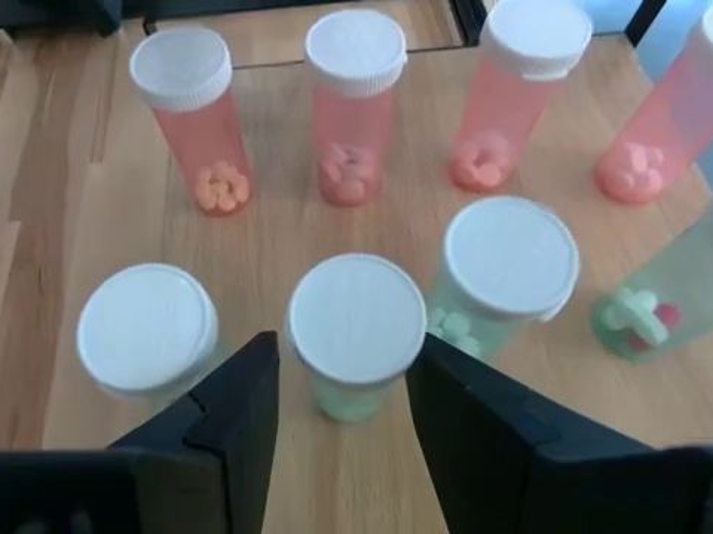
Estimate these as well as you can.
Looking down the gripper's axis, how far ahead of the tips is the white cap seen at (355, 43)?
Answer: ~0.041 meters.
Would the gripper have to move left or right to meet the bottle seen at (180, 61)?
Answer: Left.
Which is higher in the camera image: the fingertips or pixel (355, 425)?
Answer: The fingertips.
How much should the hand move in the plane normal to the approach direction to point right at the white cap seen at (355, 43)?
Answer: 0.003 meters to the right, 0.066 meters up.
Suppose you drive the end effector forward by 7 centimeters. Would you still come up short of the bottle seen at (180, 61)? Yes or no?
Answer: No.
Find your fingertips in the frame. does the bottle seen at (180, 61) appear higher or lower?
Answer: Higher.
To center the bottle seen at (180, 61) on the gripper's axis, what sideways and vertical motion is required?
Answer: 0.043 meters to the left, 0.062 meters up.
